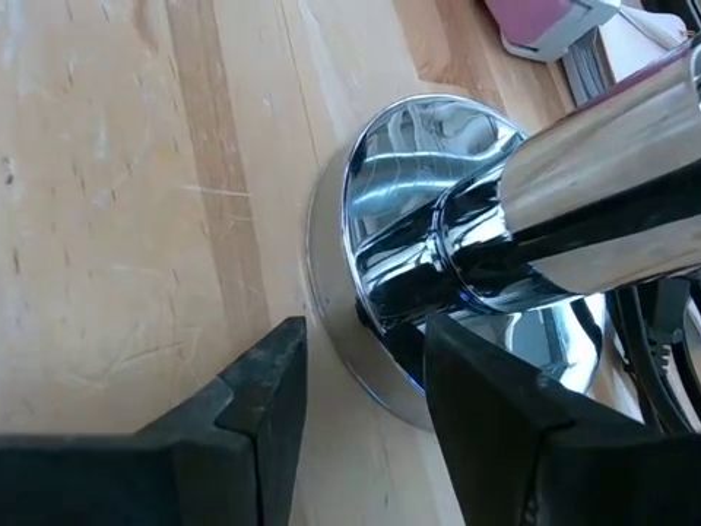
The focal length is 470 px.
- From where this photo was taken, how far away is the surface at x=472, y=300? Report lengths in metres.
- 0.110 metres
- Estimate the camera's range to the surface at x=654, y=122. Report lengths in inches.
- 3.0 inches
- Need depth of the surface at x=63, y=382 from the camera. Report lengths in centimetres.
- 8.6 centimetres
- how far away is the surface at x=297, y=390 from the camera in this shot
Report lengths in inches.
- 3.4 inches
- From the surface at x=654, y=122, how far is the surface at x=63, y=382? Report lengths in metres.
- 0.112 metres
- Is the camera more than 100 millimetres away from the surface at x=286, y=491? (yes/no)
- No
